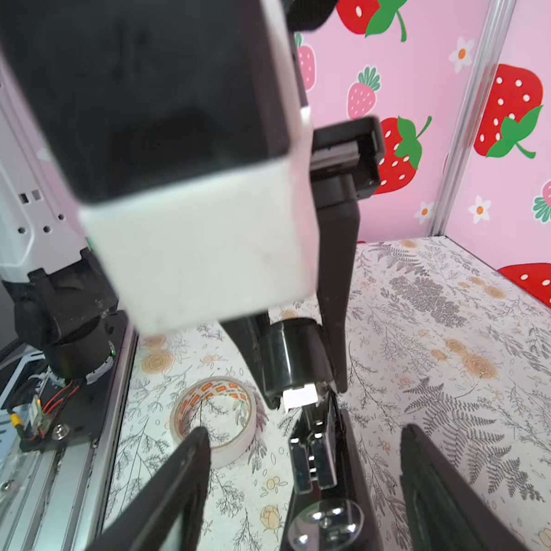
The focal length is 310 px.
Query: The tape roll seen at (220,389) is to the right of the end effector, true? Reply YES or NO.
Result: NO
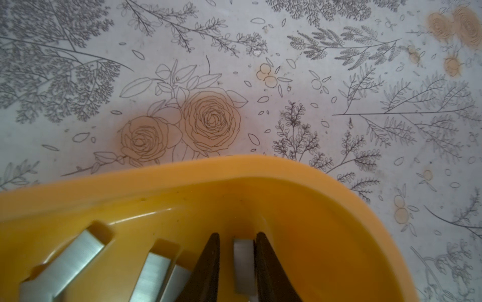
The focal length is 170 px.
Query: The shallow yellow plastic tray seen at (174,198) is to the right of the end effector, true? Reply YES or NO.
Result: NO
